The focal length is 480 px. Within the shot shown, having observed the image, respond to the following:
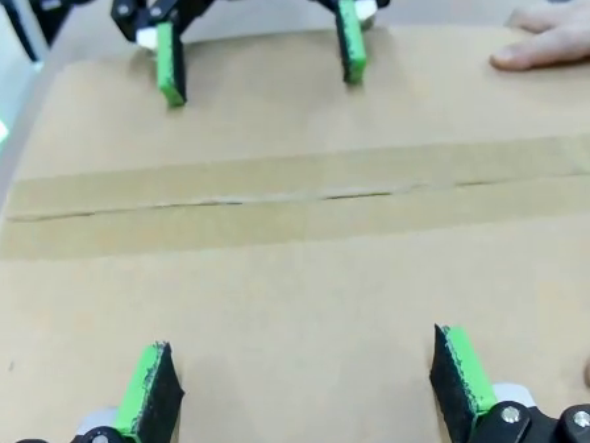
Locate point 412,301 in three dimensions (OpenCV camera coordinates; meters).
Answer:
(0.041, 0.028, 0.163)

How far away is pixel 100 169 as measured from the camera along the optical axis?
212 mm

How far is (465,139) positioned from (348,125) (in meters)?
0.055

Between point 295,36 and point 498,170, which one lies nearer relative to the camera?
point 498,170

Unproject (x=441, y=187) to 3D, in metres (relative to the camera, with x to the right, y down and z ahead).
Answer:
(0.061, -0.014, 0.193)

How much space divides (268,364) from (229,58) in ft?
0.579

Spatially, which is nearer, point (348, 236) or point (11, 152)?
point (348, 236)

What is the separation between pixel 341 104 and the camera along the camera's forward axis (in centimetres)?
22.8

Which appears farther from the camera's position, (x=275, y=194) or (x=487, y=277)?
(x=275, y=194)

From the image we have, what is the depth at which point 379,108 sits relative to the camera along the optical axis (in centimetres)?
22.5

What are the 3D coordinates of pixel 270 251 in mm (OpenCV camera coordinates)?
(-9, 11, 179)

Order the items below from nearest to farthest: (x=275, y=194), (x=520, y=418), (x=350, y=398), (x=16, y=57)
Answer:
(x=520, y=418) → (x=350, y=398) → (x=275, y=194) → (x=16, y=57)

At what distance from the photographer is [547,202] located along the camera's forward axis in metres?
0.185

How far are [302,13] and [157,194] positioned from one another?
0.356 meters

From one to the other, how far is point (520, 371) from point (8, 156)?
0.421 m

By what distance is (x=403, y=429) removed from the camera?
12.6cm

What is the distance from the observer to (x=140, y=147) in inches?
8.62

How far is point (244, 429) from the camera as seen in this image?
137mm

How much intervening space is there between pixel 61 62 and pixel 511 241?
1.557 feet

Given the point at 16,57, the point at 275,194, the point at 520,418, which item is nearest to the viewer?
the point at 520,418

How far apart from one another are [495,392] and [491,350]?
51mm

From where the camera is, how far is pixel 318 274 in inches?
6.79

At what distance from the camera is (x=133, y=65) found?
10.34 inches
